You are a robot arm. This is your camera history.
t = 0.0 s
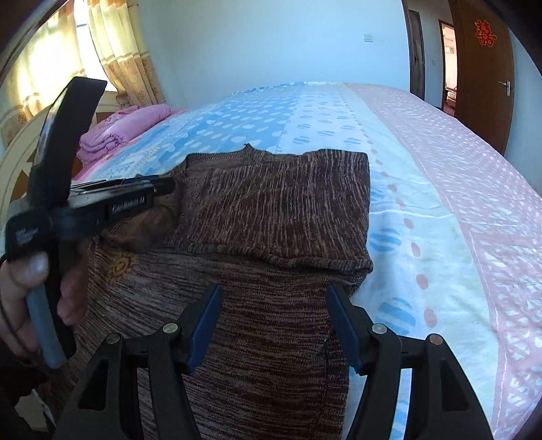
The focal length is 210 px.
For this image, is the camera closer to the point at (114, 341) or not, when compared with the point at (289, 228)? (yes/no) yes
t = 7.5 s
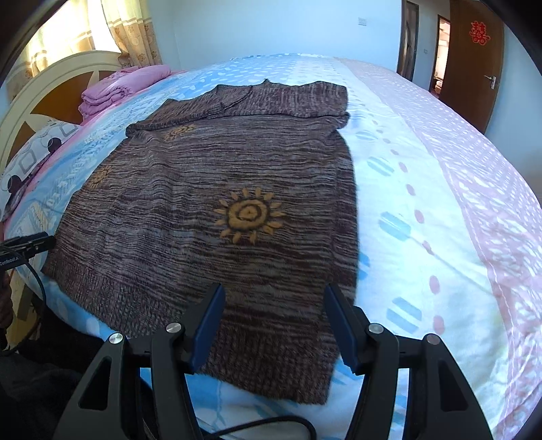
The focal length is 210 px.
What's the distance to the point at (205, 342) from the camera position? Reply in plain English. From the look of it, the point at (205, 342) is 74 millimeters from the camera.
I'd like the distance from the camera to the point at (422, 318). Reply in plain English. The depth at the point at (422, 318) is 112 millimeters.
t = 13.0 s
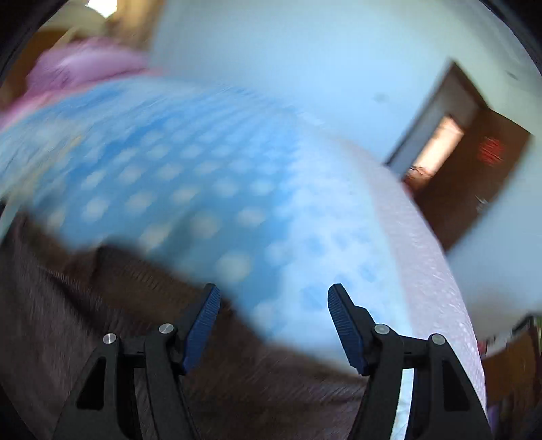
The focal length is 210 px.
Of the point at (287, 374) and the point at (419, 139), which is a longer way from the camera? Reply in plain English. Of the point at (287, 374) and the point at (419, 139), the camera is farther from the point at (419, 139).
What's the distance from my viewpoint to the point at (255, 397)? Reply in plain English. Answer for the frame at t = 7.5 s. The estimated depth of the point at (255, 397) from the camera is 101 millimeters.
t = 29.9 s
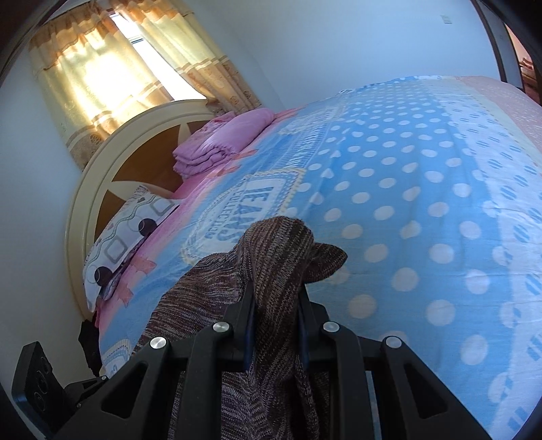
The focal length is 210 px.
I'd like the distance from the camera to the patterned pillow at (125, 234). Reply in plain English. The estimated depth of the patterned pillow at (125, 234) from the camera is 657 millimeters.
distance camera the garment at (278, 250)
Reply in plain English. From the viewpoint of this photo, the garment at (278, 250) is 109 millimeters away.
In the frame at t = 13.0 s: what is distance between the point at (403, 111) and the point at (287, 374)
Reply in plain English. The vector from the point at (403, 111) to the point at (287, 374) has a length of 2223 millimeters.
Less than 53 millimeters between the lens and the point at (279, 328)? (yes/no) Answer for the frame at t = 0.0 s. no
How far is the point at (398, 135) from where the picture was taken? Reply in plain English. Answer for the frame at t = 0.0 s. The distance from the camera to the point at (398, 135) is 319 millimeters.
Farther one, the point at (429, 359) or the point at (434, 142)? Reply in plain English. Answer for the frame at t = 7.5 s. Seen from the camera, of the point at (429, 359) and the point at (434, 142) the further one is the point at (434, 142).
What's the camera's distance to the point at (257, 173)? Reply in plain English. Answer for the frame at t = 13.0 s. The depth at the point at (257, 173) is 315 millimeters.
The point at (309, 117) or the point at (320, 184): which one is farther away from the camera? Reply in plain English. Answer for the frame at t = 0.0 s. For the point at (309, 117) versus the point at (320, 184), the deeper object is the point at (309, 117).
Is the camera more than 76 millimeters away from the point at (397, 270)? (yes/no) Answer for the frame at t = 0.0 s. yes
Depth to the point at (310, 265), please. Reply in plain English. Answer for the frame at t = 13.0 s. The distance between the lens and the point at (310, 265) is 225 millimeters.
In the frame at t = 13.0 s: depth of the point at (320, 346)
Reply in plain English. The point at (320, 346) is at a depth of 165 millimeters.
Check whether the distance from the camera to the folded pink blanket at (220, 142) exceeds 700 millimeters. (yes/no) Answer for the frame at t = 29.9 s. yes
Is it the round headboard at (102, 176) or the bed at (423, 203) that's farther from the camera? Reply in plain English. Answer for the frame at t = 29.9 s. Depth comparison of the round headboard at (102, 176) and the bed at (423, 203): the farther is the round headboard.
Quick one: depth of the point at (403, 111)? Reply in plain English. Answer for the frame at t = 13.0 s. Seen from the camera, the point at (403, 111) lies at a depth of 1458 millimeters.
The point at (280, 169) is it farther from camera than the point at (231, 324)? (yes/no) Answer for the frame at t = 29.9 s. yes
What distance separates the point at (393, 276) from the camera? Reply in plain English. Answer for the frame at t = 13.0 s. The estimated depth of the point at (393, 276) from the camera is 285 millimeters.
